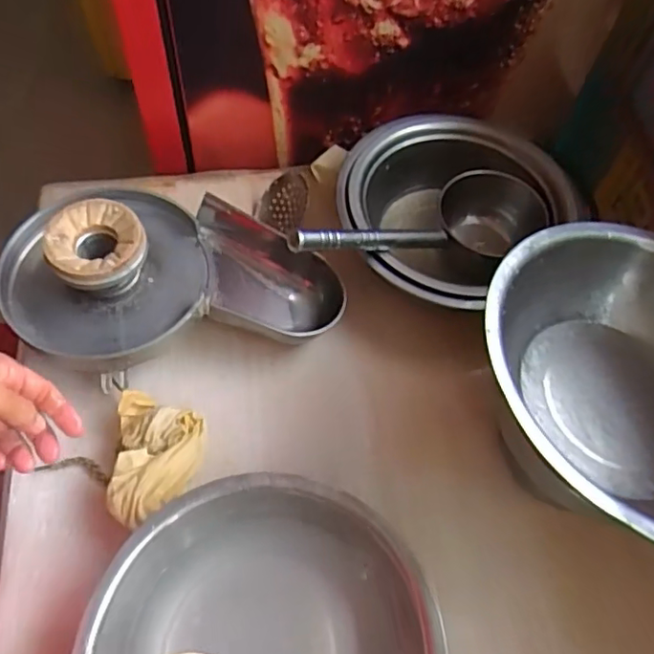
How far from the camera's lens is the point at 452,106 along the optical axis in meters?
0.88

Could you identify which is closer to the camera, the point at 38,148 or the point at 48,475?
the point at 48,475

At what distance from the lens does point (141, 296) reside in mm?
707

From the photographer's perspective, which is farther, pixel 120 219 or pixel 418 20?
pixel 418 20

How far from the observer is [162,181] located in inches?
34.15

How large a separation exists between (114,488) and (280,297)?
311 millimetres

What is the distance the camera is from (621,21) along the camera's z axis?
818 millimetres

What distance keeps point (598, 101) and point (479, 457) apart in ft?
2.00

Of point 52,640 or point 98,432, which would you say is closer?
point 52,640

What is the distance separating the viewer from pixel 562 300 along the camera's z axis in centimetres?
60.3

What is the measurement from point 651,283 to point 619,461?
188 mm

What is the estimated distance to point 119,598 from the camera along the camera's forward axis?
538 mm

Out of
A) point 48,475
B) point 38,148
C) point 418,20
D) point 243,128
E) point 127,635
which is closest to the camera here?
point 127,635

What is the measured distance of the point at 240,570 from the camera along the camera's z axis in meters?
0.59

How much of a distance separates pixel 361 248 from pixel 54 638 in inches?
20.19

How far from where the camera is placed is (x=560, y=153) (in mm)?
977

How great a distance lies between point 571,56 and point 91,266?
72.3 centimetres

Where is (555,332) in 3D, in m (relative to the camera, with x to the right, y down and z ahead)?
(0.239, 0.006, 0.610)

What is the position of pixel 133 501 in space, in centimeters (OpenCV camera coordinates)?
(-19.3, 17.4, 58.1)

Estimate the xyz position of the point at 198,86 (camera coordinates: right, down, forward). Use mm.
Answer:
(-186, -348, 843)

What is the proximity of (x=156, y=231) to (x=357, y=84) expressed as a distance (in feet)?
1.17

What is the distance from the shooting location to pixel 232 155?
946 millimetres

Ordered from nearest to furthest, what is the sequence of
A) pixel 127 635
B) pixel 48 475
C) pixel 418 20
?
pixel 127 635 < pixel 48 475 < pixel 418 20
